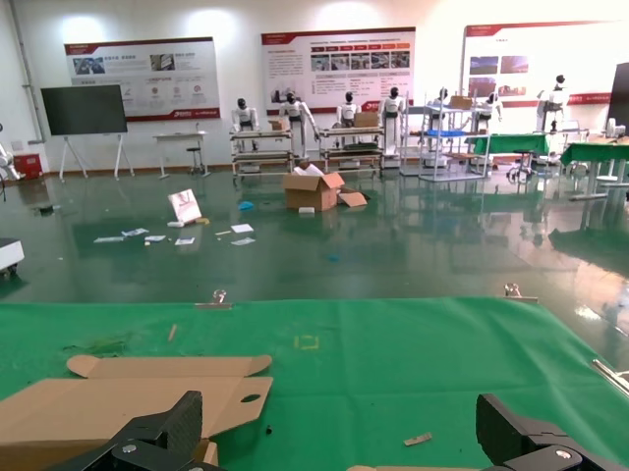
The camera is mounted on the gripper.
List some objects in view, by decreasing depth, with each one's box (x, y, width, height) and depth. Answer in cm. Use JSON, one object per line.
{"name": "white desk", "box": [153, 131, 56, 49], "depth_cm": 697.8}
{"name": "white humanoid robot", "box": [279, 92, 40, 67], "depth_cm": 692.2}
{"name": "white humanoid robot", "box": [232, 98, 27, 54], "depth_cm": 689.4}
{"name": "white humanoid robot", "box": [336, 91, 26, 55], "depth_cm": 685.4}
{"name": "white humanoid robot", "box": [378, 86, 27, 73], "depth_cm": 679.6}
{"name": "metal rack", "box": [400, 98, 90, 85], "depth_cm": 678.4}
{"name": "metal rack", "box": [318, 127, 65, 46], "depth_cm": 677.4}
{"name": "metal rack", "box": [230, 131, 64, 50], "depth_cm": 670.4}
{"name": "wall poster board", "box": [261, 27, 155, 87], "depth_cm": 667.5}
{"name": "wall poster board", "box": [65, 37, 155, 85], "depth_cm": 652.6}
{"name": "red box", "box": [14, 154, 28, 26], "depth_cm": 647.9}
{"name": "black television screen", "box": [41, 85, 87, 50], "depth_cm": 646.0}
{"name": "wall poster board", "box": [462, 22, 167, 85], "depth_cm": 637.5}
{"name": "white humanoid robot", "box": [537, 75, 32, 57], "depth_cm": 622.6}
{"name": "open brown cardboard box", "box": [0, 355, 272, 116], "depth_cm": 42.3}

